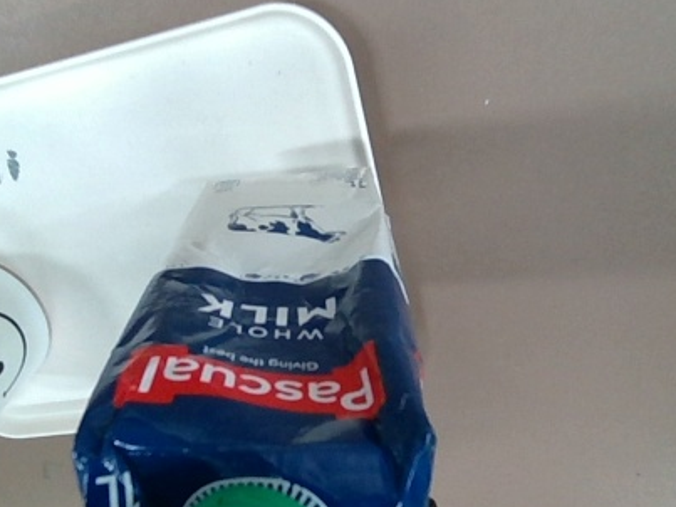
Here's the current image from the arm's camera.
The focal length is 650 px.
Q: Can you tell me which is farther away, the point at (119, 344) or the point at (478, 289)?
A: the point at (478, 289)
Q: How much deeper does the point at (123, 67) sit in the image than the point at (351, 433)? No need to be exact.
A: approximately 200 mm
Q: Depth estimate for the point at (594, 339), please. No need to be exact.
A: approximately 355 mm
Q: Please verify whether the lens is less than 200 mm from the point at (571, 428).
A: no
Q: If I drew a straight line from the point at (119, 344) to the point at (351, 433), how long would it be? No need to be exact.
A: approximately 59 mm
